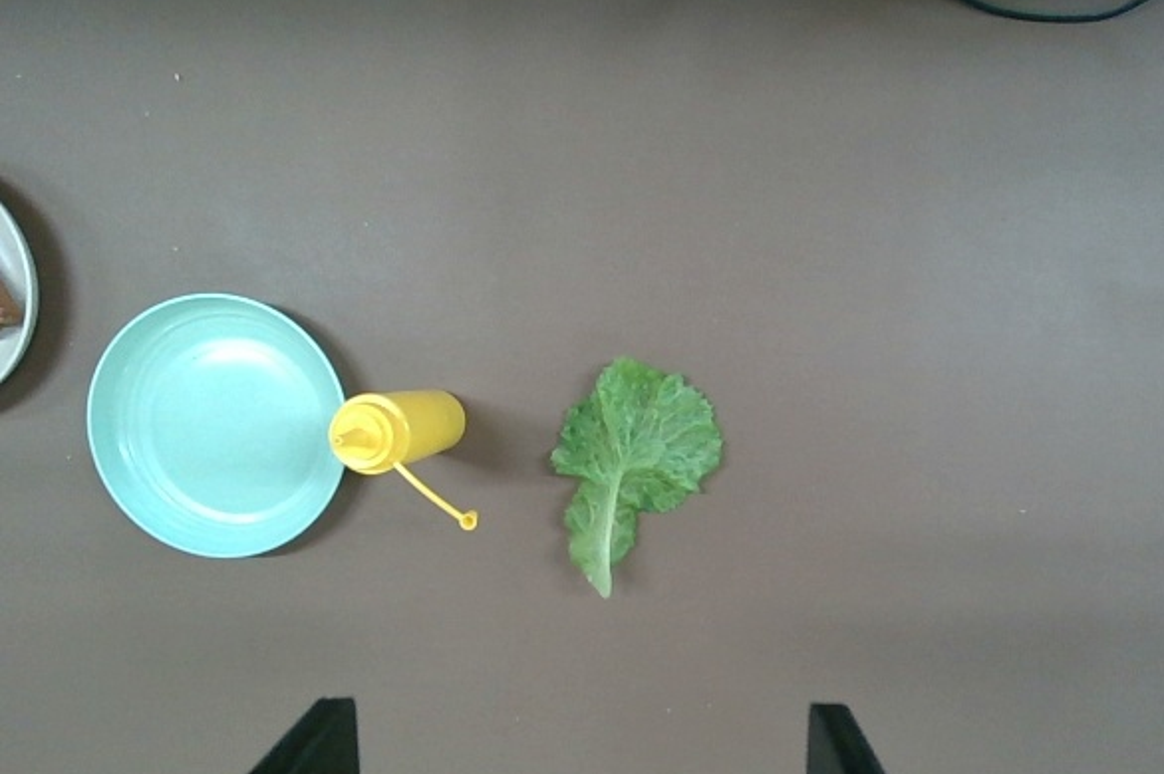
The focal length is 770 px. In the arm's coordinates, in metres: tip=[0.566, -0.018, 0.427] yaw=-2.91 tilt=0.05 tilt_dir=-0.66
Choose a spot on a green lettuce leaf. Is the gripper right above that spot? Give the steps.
Green lettuce leaf: pixel (642, 443)
Where the gripper would land: (640, 480)
Gap right in the image ≈ 0.002 m
Gap up in the image ≈ 0.028 m
Image right, in the arm's axes = (cos(yaw), sin(yaw)) = (cos(-2.91), sin(-2.91)) = (-0.973, -0.230)
Image up, in the arm's axes = (-sin(yaw), cos(yaw)) = (0.230, -0.973)
Move = gap right · image right + gap up · image up = 0.002 · (-0.973, -0.230) + 0.028 · (0.230, -0.973) = (0.004, -0.028) m
Goal = tip + move = (0.566, -0.018) + (0.004, -0.028) = (0.570, -0.046) m
Length of the move = √(0.004² + (-0.028)²) = 0.028 m
Lined up (within 0.02 m)? 0.028 ≥ 0.02, so no
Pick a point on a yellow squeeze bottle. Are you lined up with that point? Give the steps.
Yellow squeeze bottle: pixel (382, 433)
Where the gripper would land: (640, 480)
Gap right in the image ≈ -0.143 m
Gap up in the image ≈ 0.046 m
Image right, in the arm's axes = (cos(yaw), sin(yaw)) = (cos(-2.91), sin(-2.91)) = (-0.973, -0.230)
Image up, in the arm's axes = (-sin(yaw), cos(yaw)) = (0.230, -0.973)
Move = gap right · image right + gap up · image up = -0.143 · (-0.973, -0.230) + 0.046 · (0.230, -0.973) = (0.150, -0.012) m
Goal = tip + move = (0.566, -0.018) + (0.150, -0.012) = (0.716, -0.030) m
Length of the move = √(0.150² + (-0.012)²) = 0.150 m
Lined up (within 0.02 m)? 0.150 ≥ 0.02, so no
